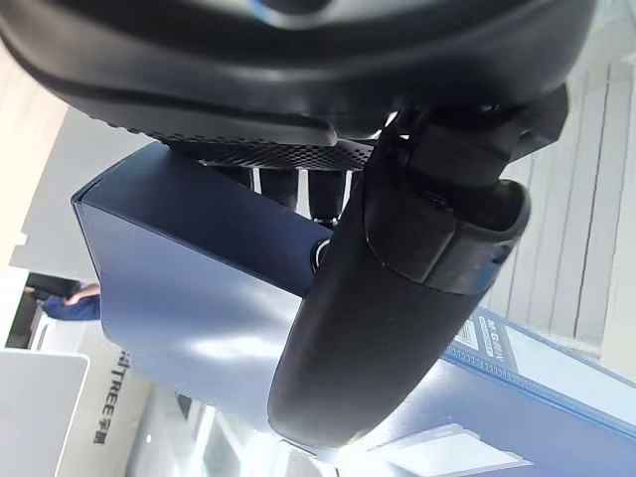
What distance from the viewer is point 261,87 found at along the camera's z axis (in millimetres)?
46

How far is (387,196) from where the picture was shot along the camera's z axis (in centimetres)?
4.7

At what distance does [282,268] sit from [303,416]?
3.9cm

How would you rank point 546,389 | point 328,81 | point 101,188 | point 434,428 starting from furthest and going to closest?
point 434,428, point 546,389, point 101,188, point 328,81

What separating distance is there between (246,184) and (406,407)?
11.5 cm

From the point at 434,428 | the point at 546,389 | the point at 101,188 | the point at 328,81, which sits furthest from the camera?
the point at 434,428

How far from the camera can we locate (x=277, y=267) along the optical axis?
86mm

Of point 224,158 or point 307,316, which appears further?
point 224,158

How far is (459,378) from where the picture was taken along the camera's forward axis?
105 mm

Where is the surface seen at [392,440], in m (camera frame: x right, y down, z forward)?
(0.032, 0.096, 0.152)

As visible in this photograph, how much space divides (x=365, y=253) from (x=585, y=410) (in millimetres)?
128

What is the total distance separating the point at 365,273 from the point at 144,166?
76 millimetres

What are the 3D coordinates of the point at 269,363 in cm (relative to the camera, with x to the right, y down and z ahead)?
(-2.3, 4.1, 11.2)

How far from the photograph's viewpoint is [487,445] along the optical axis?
138 millimetres

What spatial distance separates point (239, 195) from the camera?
0.093 metres

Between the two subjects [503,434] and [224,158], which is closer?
[224,158]

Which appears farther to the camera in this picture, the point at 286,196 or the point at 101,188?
the point at 286,196

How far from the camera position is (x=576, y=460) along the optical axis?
5.30 inches

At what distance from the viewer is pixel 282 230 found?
92mm

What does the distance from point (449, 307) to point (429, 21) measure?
0.134 feet

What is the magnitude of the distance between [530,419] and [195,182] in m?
0.148

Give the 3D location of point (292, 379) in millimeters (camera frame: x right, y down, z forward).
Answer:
(-8, 26, 63)

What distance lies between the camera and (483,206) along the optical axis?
4.8 cm
